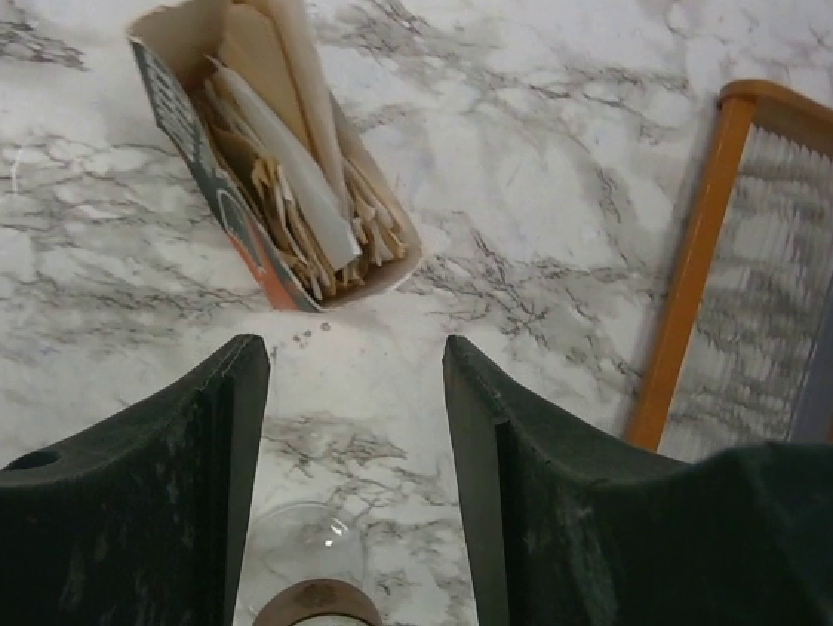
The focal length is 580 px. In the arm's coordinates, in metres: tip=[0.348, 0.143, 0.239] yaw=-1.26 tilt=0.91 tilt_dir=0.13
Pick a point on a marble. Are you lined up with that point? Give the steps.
Marble: pixel (526, 66)
Going straight down, the gripper lands at: (290, 314)
Error right in the picture ≈ 0.161 m
Error up in the picture ≈ 0.166 m
Picture right, in the arm's axes = (cos(yaw), sin(yaw)) = (cos(-1.26), sin(-1.26)) = (0.306, -0.952)
Picture up, in the arm's axes = (-sin(yaw), cos(yaw)) = (0.952, 0.306)
Move = error right * picture right + error up * picture up = 0.161 * (0.306, -0.952) + 0.166 * (0.952, 0.306) = (0.207, -0.102) m
Target = tip + move = (0.348, 0.143) + (0.207, -0.102) = (0.555, 0.041) m
Length of the move = sqrt(0.207^2 + (-0.102)^2) = 0.231 m
Lined up (within 0.02 m)? 0.231 >= 0.02, so no
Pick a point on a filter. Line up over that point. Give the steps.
Filter: pixel (747, 359)
Going straight down, the gripper lands at: (290, 314)
Error right in the picture ≈ 0.345 m
Error up in the picture ≈ -0.042 m
Picture right, in the arm's axes = (cos(yaw), sin(yaw)) = (cos(-1.26), sin(-1.26)) = (0.306, -0.952)
Picture up, in the arm's axes = (-sin(yaw), cos(yaw)) = (0.952, 0.306)
Move = error right * picture right + error up * picture up = 0.345 * (0.306, -0.952) + (-0.042) * (0.952, 0.306) = (0.066, -0.341) m
Target = tip + move = (0.348, 0.143) + (0.066, -0.341) = (0.414, -0.198) m
Length of the move = sqrt(0.066^2 + (-0.341)^2) = 0.347 m
Lined up to begin with (within 0.02 m)? 0.347 >= 0.02, so no
